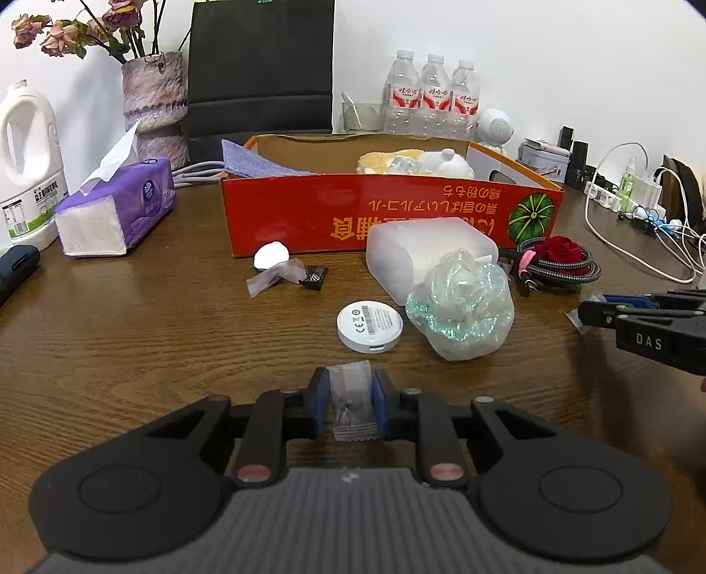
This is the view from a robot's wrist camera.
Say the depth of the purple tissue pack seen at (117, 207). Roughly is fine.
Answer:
around 25 centimeters
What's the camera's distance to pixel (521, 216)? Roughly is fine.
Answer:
around 29 centimeters
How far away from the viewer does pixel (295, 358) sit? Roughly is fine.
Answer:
around 19 centimeters
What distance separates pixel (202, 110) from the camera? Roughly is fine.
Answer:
around 46 centimeters
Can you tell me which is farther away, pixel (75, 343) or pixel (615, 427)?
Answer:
pixel (75, 343)
